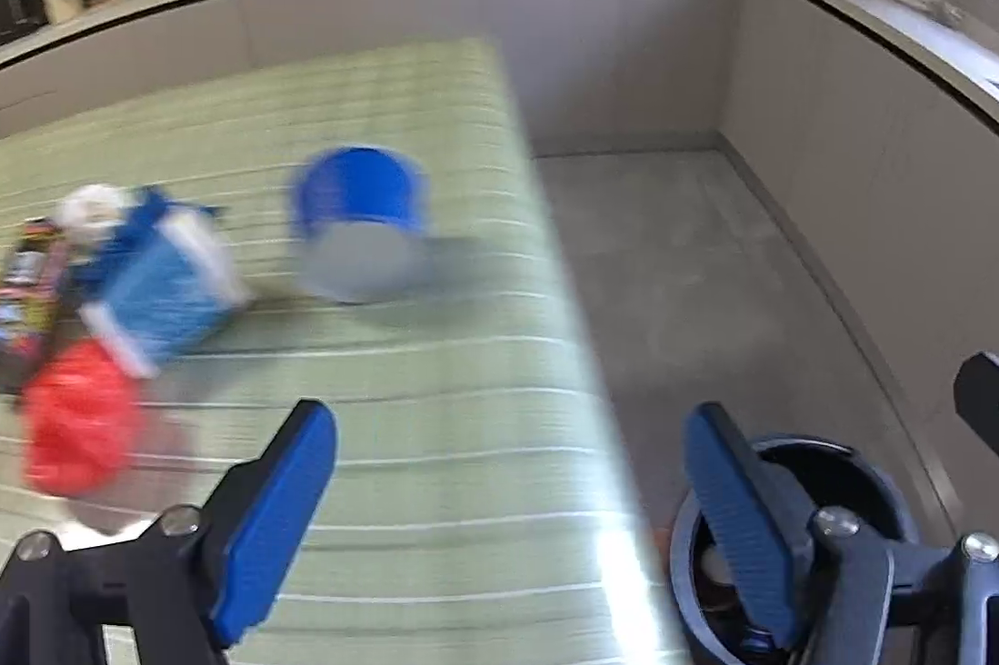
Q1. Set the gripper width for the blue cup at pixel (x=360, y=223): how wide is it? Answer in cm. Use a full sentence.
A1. To fit around the blue cup at pixel (x=360, y=223), the fingers should spread 7.1 centimeters.

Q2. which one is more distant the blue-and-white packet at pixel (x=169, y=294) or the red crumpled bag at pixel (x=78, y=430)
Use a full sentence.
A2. Between the blue-and-white packet at pixel (x=169, y=294) and the red crumpled bag at pixel (x=78, y=430), the more distant from the lens is the blue-and-white packet.

